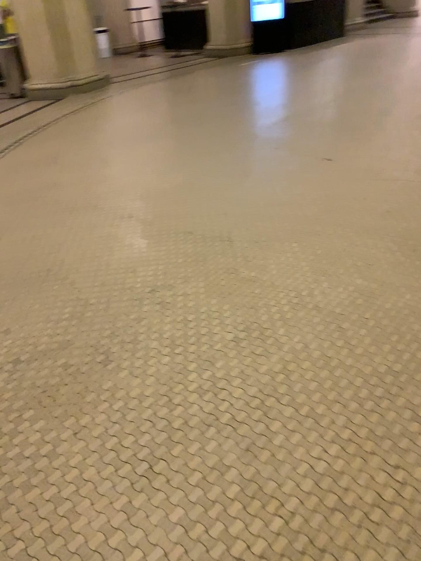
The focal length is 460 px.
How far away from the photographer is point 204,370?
183cm

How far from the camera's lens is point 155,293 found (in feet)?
7.68

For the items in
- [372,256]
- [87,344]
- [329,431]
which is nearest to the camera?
[329,431]

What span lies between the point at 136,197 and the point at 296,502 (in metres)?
2.63

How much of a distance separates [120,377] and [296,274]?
3.45ft

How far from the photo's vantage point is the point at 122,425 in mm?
1622

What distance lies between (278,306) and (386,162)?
2.17m

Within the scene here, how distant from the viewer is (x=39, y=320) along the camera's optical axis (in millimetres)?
2230

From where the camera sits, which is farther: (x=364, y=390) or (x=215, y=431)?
(x=364, y=390)

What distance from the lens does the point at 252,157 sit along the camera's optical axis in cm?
409

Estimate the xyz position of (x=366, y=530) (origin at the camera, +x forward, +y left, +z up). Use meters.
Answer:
(1.25, -0.42, -0.69)

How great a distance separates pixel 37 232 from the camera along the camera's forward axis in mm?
3137

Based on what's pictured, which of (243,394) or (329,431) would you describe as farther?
(243,394)

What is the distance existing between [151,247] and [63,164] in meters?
2.14

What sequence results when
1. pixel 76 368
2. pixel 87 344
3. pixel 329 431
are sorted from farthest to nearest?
pixel 87 344 → pixel 76 368 → pixel 329 431

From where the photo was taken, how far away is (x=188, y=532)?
1275mm

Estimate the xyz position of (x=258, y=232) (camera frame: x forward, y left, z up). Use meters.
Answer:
(2.85, -0.30, 0.26)

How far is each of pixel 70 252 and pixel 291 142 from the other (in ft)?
8.26

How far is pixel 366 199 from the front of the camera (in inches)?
123

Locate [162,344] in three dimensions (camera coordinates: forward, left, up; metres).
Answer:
(1.99, 0.20, -0.30)

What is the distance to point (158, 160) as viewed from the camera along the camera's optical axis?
167 inches

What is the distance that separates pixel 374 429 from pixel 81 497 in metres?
0.95

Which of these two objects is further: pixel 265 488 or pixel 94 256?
pixel 94 256
